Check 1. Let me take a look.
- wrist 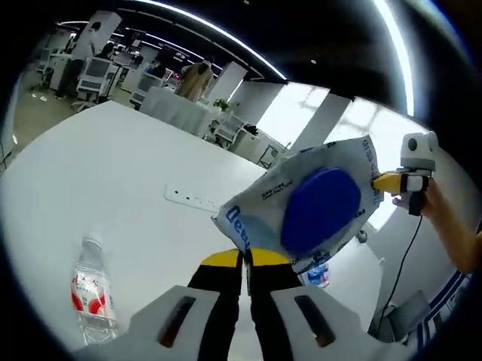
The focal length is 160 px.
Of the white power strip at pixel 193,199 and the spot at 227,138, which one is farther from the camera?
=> The spot at 227,138.
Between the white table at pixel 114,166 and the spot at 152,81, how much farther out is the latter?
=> About 1.50 meters.
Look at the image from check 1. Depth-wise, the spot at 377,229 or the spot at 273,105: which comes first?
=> The spot at 377,229.
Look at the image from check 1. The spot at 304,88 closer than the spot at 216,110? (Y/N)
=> N.
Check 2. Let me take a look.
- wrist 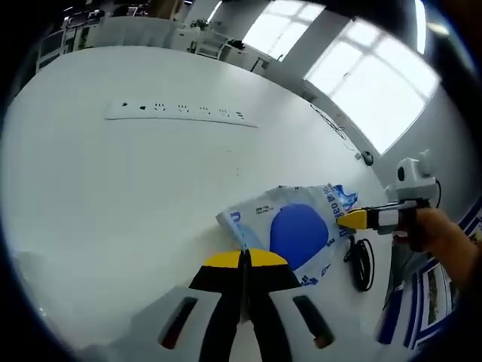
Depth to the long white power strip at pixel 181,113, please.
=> About 0.23 meters.
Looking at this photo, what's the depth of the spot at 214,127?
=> About 0.25 meters.
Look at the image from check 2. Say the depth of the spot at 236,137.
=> About 0.26 meters.
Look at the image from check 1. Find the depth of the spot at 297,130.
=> About 3.34 meters.
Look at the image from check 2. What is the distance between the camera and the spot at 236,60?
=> About 2.51 meters.
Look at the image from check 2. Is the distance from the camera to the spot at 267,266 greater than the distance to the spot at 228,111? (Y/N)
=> N.
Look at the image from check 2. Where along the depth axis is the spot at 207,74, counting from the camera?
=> About 0.41 meters.
